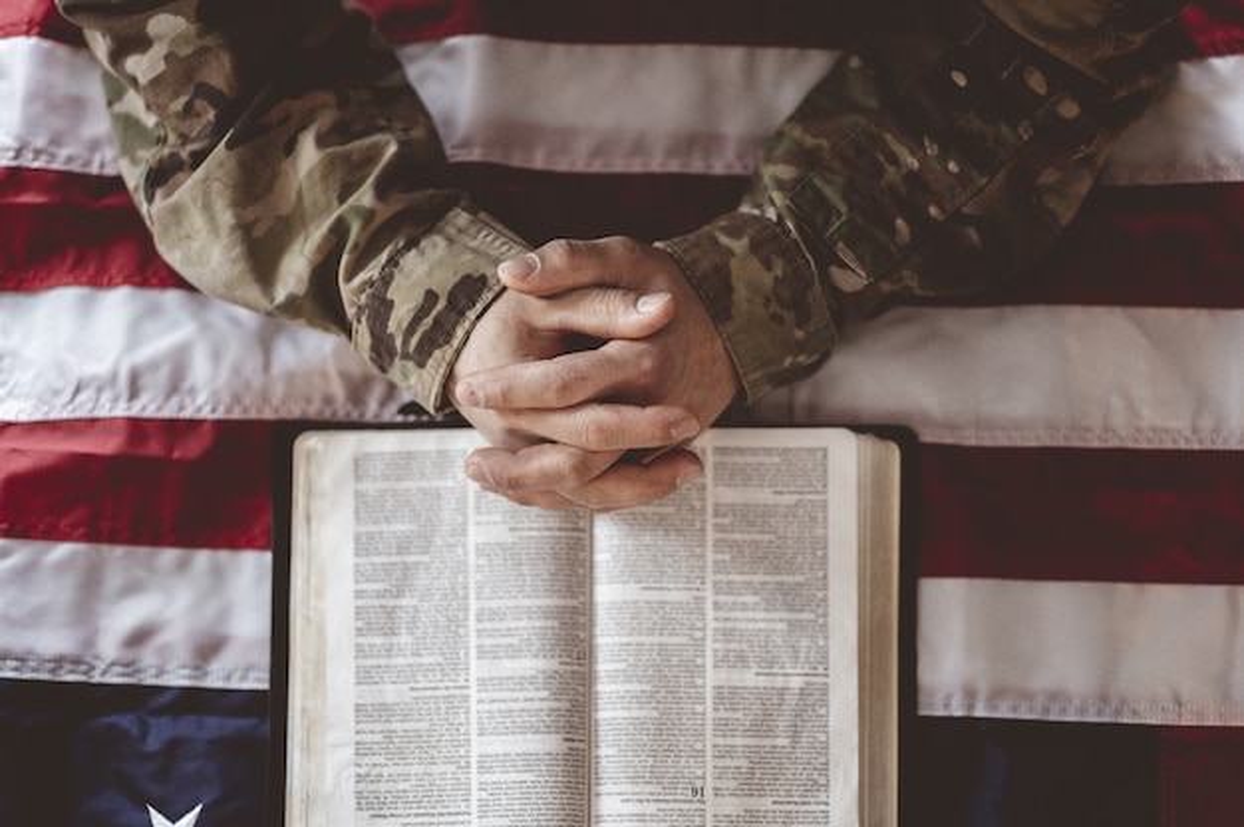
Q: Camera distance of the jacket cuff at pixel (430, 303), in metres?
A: 1.03m
